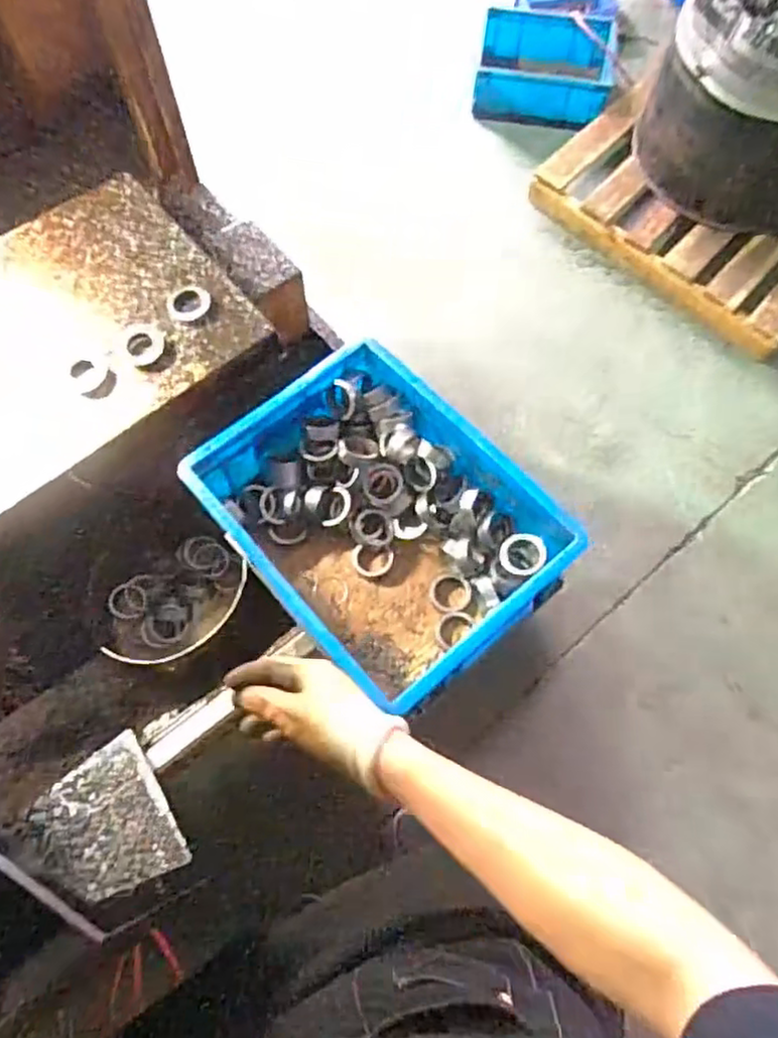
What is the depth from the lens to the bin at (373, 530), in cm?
74.1
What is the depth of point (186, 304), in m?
0.771
